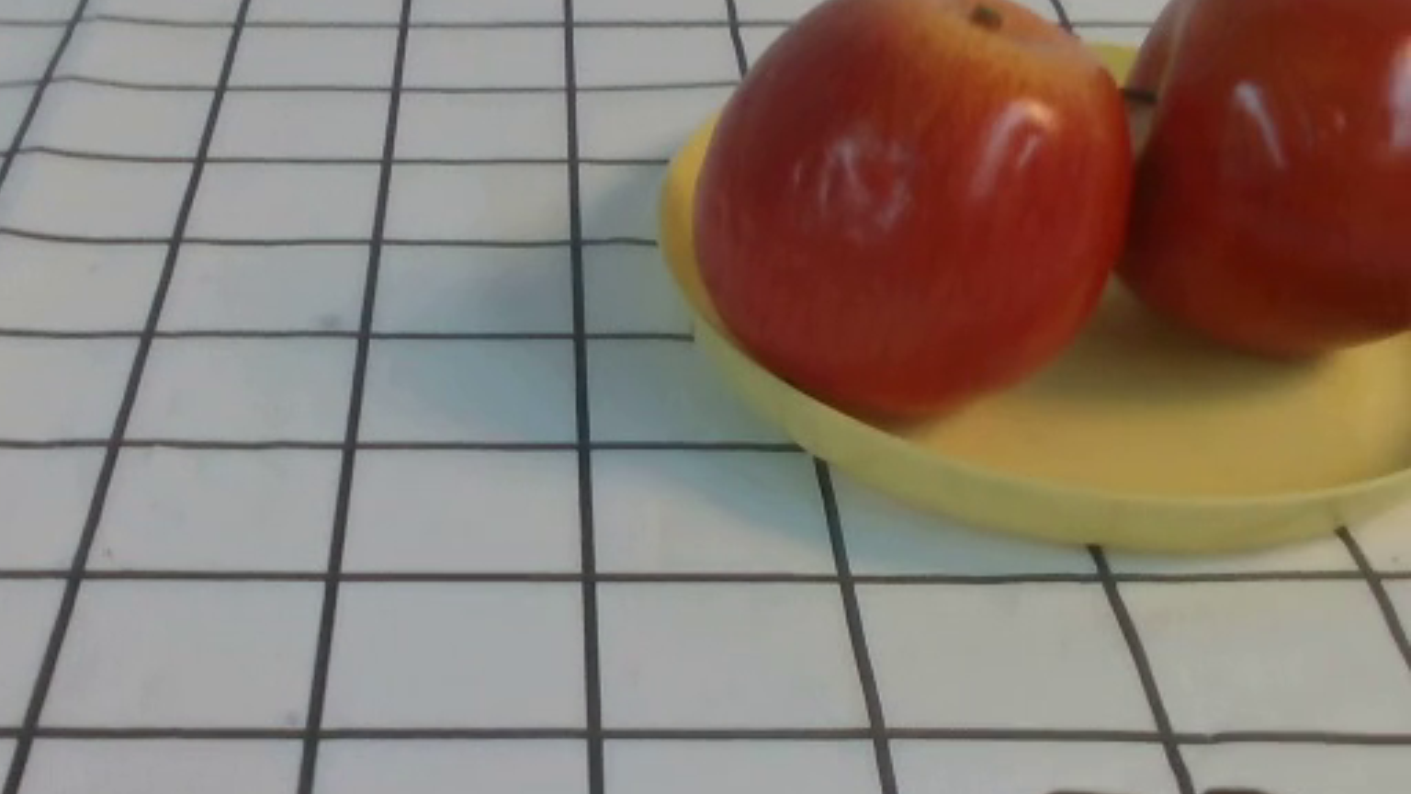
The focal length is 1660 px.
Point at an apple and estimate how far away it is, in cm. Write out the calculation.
Position in the image: (910, 183)
Endpoints: (807, 393), (1019, 4)
Size in the image = sqrt((1019 - 807)**2 + (393 - 4)**2) = 443 px
Real size ~ 8.1 cm
Distance from the camera = focal length * real size / size in the image = 1660 * 8.1 / 443 = 30.4 cm
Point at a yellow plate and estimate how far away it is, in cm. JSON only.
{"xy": [1156, 439], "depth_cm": 33.9}
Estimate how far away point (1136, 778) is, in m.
0.28
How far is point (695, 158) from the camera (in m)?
0.39
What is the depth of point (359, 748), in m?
0.28
